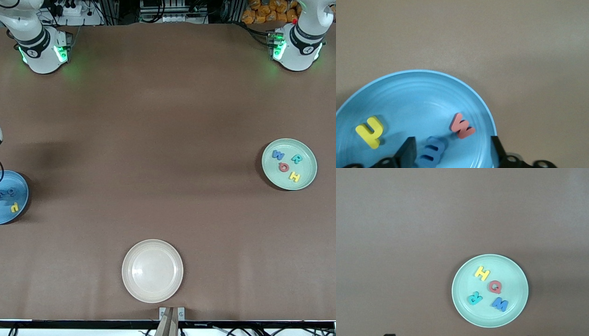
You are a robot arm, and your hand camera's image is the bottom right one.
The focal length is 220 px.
The z-distance from the camera to the mint plate at x=513, y=275 is five hundred eighty-seven millimetres.
From the image, the width of the mint plate at x=513, y=275 is estimated at one hundred ninety-nine millimetres.
